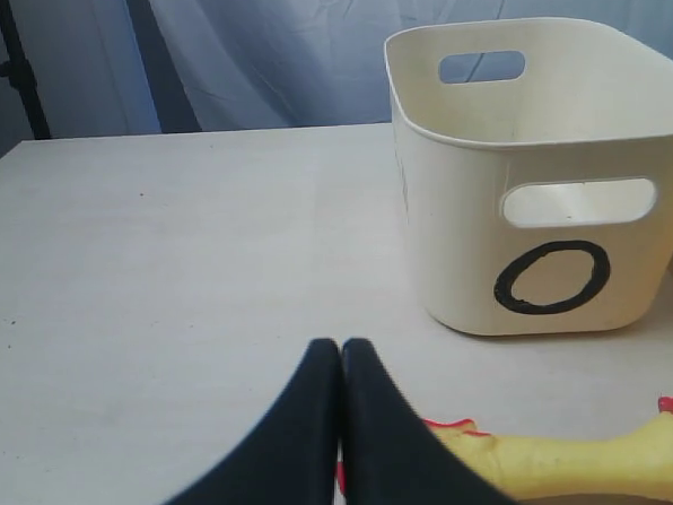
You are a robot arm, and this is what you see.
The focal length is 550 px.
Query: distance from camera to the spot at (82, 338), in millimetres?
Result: Approximately 400 millimetres.
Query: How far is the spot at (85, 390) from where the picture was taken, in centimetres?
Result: The camera is 36.1 centimetres from the spot at (85, 390).
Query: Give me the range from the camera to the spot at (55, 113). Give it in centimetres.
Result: Looks like 100.9 centimetres.
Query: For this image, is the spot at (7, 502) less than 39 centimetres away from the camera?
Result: yes
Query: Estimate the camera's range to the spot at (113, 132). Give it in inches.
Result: The spot at (113, 132) sits about 41.8 inches away.
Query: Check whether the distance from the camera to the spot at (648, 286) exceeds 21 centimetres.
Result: yes
